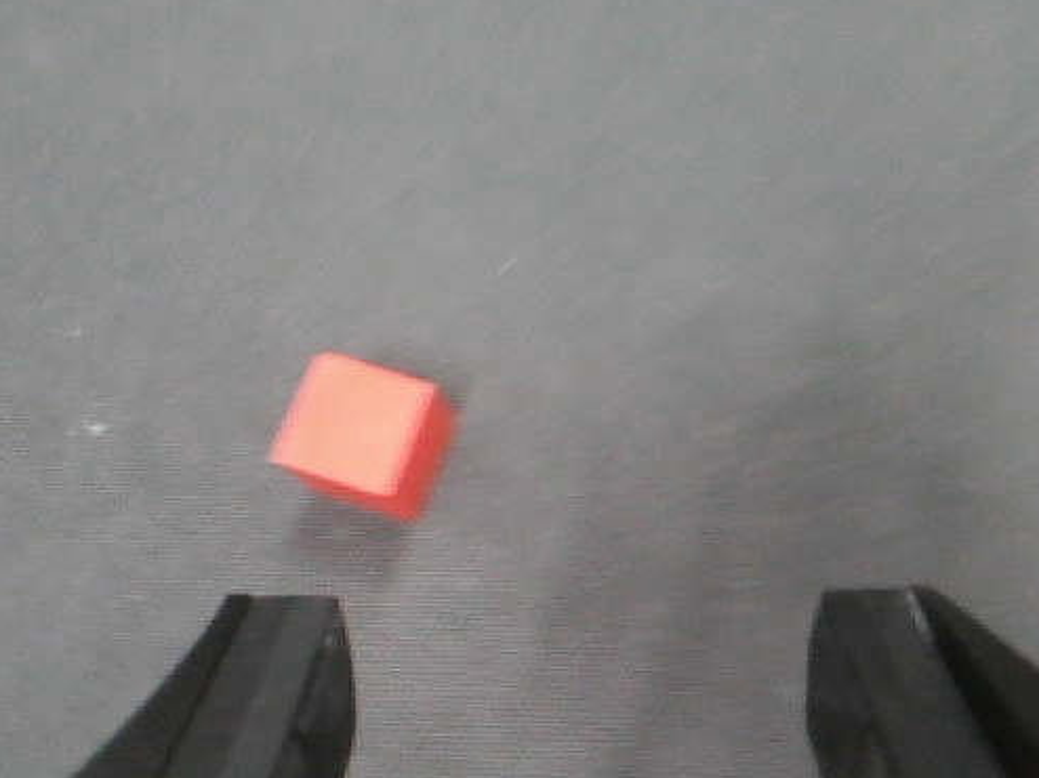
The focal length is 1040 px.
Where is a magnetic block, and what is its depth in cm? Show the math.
Location: (369, 430)
Opposite edges: (292, 404), (441, 463)
Size in pixels = √((441 - 292)² + (463 - 404)²) = 160 px
Actual size ≈ 4.9 cm
Distance from the camera = focal length × actual size / size in pixels = 1040 × 4.9 / 160 = 31.9 cm
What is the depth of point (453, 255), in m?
0.36
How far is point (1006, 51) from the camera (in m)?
0.37
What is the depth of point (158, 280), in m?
0.36
